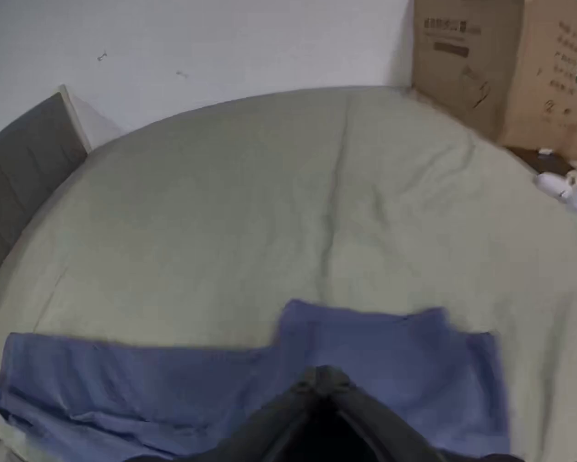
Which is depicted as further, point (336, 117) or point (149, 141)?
point (149, 141)

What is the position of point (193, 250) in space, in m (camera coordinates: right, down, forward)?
(-0.128, 0.023, 0.336)

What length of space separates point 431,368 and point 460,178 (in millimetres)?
338

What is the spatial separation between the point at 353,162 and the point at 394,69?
0.777 m

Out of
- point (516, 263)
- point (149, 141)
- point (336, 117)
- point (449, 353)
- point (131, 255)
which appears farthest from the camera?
point (149, 141)

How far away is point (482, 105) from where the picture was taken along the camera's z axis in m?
0.508

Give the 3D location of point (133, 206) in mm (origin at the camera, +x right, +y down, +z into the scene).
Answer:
(-307, -56, 463)

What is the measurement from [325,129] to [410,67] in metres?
0.684

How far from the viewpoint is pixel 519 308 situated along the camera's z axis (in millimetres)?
192

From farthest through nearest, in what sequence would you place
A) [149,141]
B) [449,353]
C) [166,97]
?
[166,97] → [149,141] → [449,353]

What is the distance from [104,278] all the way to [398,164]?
51.3 centimetres

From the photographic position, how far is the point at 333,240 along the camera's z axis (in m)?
0.306

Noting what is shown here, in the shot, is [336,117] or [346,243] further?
[336,117]

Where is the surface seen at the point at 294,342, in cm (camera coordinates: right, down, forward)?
(0.4, 9.6, 21.3)

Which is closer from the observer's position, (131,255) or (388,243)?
(388,243)

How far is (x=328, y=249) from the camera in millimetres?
296

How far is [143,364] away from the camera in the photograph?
21.7 cm

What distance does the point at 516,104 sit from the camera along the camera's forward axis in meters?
0.404

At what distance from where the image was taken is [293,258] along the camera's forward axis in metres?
0.296

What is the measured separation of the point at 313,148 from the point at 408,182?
0.203m

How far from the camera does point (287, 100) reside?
815 millimetres

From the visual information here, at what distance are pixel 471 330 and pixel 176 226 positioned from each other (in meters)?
0.406

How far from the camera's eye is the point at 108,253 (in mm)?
373
